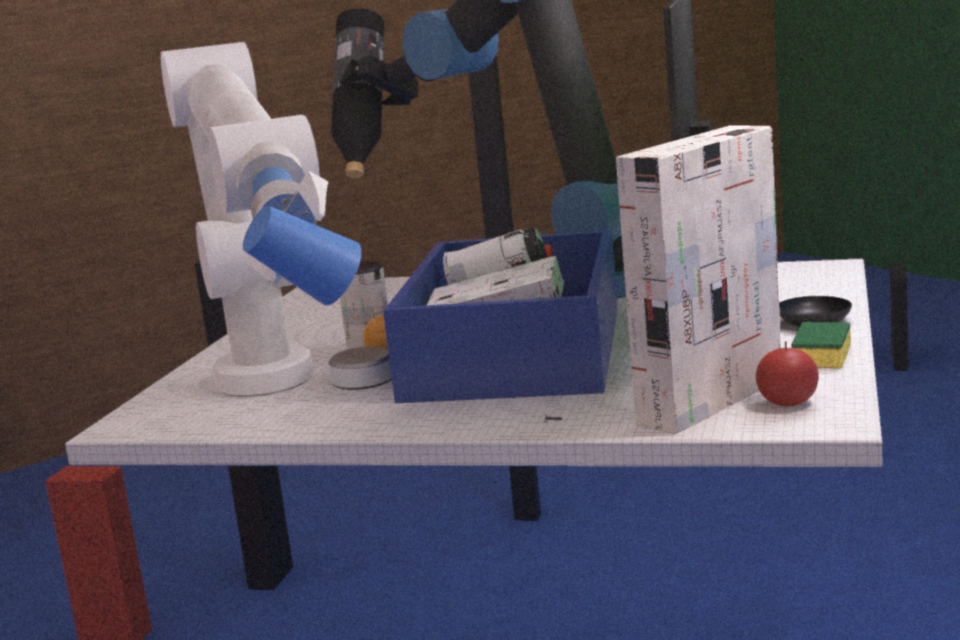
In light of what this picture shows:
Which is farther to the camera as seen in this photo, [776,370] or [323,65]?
[323,65]

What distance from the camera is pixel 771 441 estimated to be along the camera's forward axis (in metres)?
1.355

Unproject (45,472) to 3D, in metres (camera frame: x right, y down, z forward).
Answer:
(-1.352, 0.474, 4.006)

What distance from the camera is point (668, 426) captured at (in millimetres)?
1404

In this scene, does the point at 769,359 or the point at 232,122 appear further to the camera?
the point at 232,122

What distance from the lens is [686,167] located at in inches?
53.34

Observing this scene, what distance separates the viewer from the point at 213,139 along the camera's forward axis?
1478mm

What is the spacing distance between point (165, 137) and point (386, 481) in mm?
1381

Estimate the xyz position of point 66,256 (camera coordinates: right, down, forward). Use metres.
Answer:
(-1.298, -0.199, 4.041)

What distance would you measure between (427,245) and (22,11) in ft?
5.318

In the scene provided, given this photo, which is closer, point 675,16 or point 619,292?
point 675,16

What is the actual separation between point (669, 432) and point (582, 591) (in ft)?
5.153

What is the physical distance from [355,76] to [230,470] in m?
1.160

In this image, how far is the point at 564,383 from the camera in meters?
1.558

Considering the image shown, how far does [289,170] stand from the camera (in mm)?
1451

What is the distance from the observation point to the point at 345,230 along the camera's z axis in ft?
14.972

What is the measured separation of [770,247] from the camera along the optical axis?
4.873 ft
